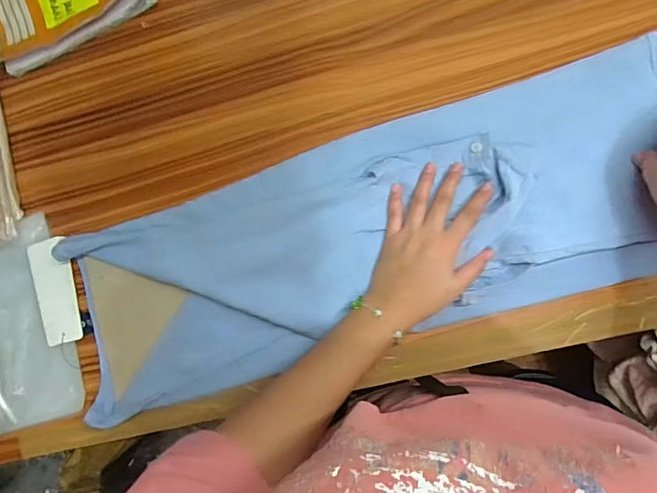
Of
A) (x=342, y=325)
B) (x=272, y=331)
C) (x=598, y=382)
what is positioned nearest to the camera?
(x=342, y=325)

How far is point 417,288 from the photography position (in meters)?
0.421

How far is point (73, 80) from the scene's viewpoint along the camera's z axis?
536 millimetres

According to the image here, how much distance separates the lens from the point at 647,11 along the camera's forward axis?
1.516 ft

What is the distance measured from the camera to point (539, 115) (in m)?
0.447

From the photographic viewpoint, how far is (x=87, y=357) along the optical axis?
1.677ft

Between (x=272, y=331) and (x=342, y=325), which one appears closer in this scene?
(x=342, y=325)

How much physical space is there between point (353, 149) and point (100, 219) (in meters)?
0.315

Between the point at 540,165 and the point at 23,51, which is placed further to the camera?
the point at 23,51

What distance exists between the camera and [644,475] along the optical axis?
8.16 inches

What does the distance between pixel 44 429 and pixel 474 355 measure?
48.3cm

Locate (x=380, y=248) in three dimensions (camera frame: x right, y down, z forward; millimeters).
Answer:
(52, 2, 455)

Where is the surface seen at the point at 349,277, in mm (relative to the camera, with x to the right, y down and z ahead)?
(21, 31, 451)

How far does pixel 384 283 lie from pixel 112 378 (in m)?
0.319

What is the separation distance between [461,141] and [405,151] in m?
0.055

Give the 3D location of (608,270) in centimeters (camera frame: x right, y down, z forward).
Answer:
(27.2, 2.3, 44.2)

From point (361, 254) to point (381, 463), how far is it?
24.6 centimetres

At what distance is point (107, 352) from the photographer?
496 mm

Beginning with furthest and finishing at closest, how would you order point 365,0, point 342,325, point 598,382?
point 598,382, point 365,0, point 342,325

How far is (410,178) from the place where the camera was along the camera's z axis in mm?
459

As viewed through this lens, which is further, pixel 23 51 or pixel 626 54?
pixel 23 51

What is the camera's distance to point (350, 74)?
531 mm

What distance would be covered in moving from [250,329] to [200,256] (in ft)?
0.301
